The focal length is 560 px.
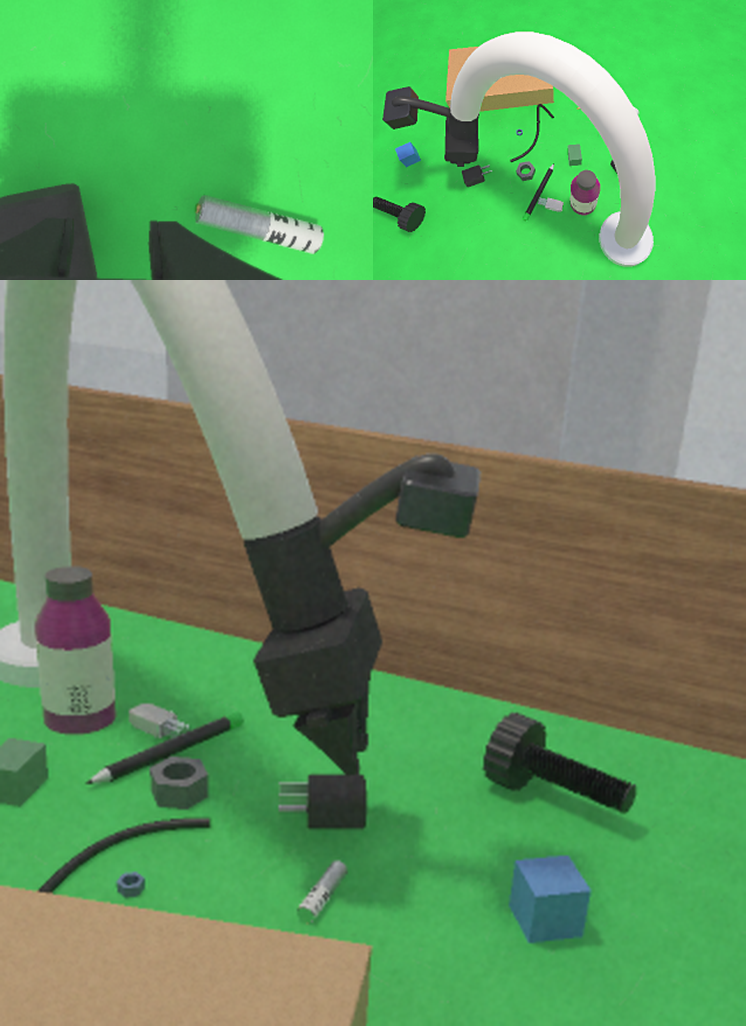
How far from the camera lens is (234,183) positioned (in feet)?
0.68

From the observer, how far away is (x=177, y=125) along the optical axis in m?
0.20

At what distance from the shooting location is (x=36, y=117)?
0.638 feet

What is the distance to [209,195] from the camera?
20.5 cm

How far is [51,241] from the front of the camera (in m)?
0.12

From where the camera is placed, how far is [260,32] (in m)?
0.20
